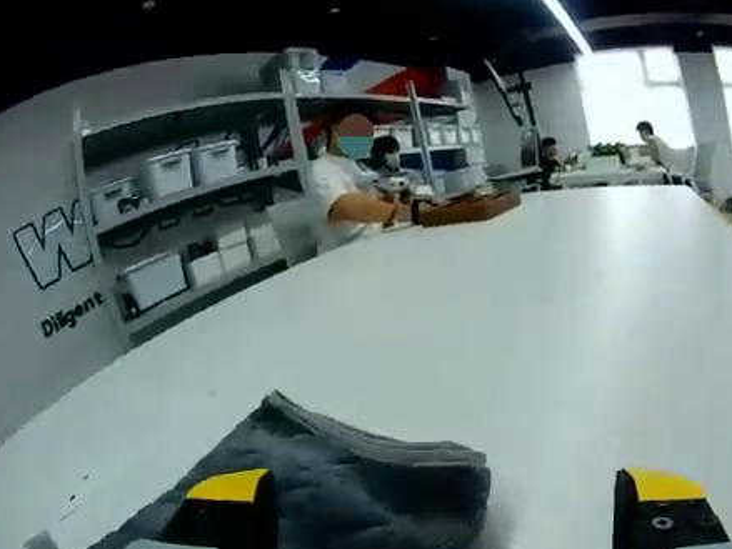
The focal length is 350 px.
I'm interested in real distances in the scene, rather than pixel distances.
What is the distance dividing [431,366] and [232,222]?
253.9 cm

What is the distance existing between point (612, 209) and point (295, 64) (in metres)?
2.58

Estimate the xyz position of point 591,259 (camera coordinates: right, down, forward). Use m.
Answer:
(0.337, -0.032, 0.456)

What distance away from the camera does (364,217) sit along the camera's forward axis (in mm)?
1539

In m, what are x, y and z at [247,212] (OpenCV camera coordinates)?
(-0.933, -0.489, 2.620)

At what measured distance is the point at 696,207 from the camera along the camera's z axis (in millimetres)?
631

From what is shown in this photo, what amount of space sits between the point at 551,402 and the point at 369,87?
13.898 ft

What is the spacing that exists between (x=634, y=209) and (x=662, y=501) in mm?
972

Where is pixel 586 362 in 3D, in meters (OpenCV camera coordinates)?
(0.172, 0.067, 0.231)

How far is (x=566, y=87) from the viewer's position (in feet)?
14.84

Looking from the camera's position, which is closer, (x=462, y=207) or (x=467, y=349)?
(x=467, y=349)

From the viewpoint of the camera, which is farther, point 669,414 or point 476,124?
point 476,124

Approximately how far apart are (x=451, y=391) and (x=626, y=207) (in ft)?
2.97

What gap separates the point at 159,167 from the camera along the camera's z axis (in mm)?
1788

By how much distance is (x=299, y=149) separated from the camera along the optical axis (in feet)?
7.99

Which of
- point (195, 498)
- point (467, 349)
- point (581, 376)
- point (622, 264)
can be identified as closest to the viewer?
point (195, 498)

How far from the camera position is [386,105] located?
327.9cm

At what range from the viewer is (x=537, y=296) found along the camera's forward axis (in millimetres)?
385

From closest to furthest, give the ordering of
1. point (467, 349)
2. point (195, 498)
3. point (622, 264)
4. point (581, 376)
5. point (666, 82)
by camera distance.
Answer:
point (195, 498)
point (581, 376)
point (467, 349)
point (622, 264)
point (666, 82)

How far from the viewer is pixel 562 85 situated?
4.55 metres

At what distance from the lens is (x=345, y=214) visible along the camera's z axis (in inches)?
61.85

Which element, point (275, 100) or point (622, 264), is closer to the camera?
point (622, 264)

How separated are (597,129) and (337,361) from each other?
5.94 meters
